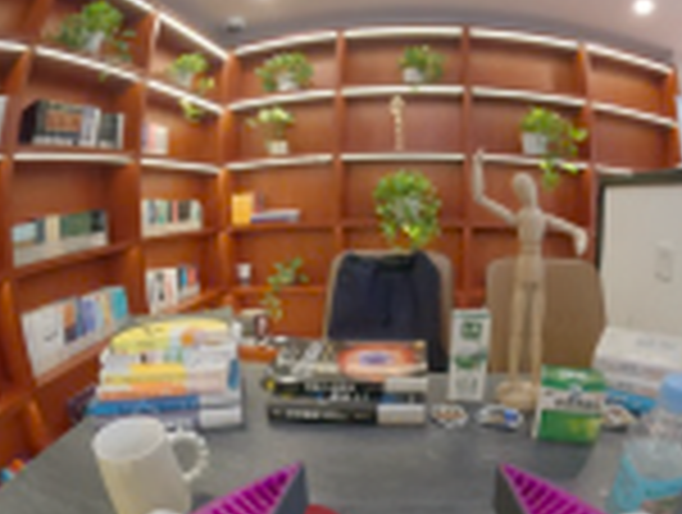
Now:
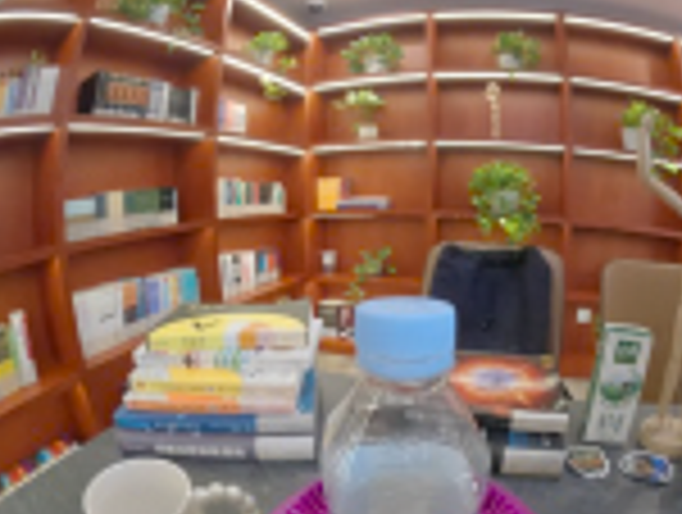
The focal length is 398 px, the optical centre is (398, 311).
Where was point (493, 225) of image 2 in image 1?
[397, 231]
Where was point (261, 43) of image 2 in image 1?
[182, 65]
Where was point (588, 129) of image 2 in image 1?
[489, 136]
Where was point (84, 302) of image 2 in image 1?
[31, 323]
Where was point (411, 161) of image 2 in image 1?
[319, 174]
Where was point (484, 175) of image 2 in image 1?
[387, 184]
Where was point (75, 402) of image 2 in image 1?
[28, 419]
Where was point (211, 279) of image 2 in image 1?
[138, 296]
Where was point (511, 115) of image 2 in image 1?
[414, 127]
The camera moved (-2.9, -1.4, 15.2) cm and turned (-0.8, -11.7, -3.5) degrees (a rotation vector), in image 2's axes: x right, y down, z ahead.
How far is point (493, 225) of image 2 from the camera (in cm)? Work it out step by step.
In image 1: (397, 231)
Lens distortion: small
Without the rotation = (397, 231) rotated by (0.8, 11.7, 3.5) degrees = (485, 226)
Parallax in x = 485 - 493 = -8 px, too small to triangulate
Depth by eye: about 216.4 cm
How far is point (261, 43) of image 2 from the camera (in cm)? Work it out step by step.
In image 1: (182, 65)
Lens distortion: too large to triangulate
Depth by eye: about 176.8 cm
